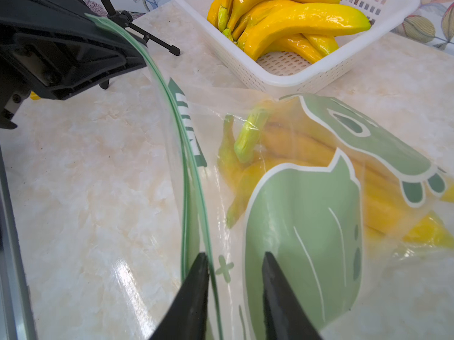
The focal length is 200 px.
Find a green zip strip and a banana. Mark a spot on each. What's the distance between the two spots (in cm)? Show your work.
Green zip strip: pixel (102, 22), depth ≈ 11.7 cm
Banana: pixel (318, 18), depth ≈ 27.0 cm
Gap across the image ≈ 20.8 cm
Depth gap = 27.0 - 11.7 = 15.3 cm
Distance = √(gap across the image² + depth gap²) = √(20.8² + 15.3²) = 25.8 cm
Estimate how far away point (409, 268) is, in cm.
21.7
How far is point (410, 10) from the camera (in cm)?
26.4
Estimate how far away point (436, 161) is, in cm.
27.0
